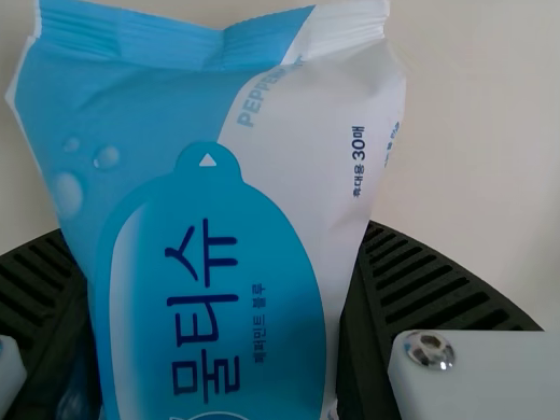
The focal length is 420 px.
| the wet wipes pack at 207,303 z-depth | 8.4 centimetres. |
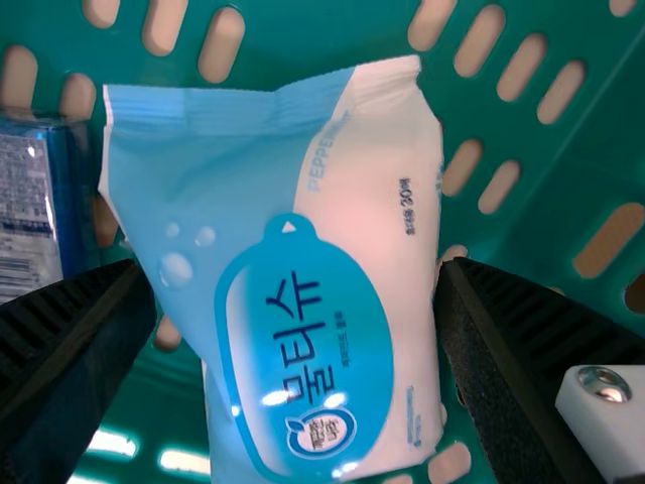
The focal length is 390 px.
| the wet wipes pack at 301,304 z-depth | 9.8 centimetres. |
